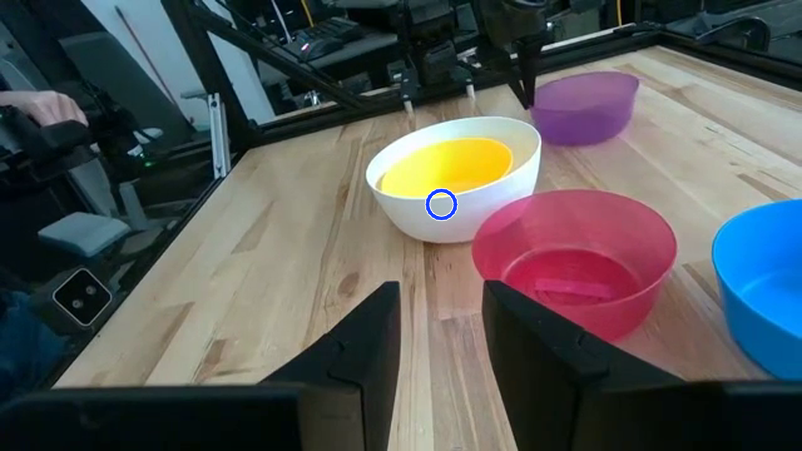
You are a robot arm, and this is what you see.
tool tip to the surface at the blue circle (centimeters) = 20.5
